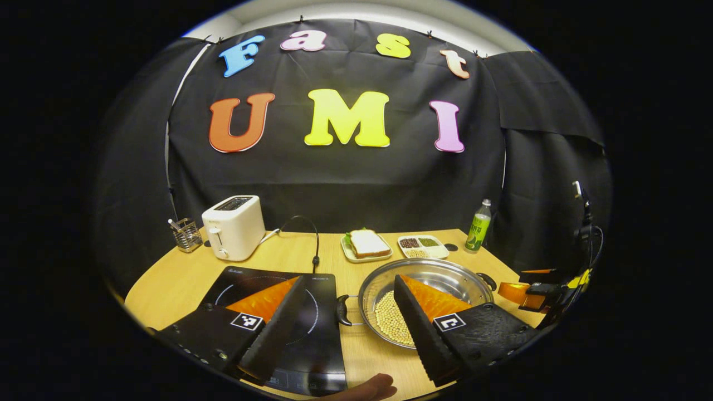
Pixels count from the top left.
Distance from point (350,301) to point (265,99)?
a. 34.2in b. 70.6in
a
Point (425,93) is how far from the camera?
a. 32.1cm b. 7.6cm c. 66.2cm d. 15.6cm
c
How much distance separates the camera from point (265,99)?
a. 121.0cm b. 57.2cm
b
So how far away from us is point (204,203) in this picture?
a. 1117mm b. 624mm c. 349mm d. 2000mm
b
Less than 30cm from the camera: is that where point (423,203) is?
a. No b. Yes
a
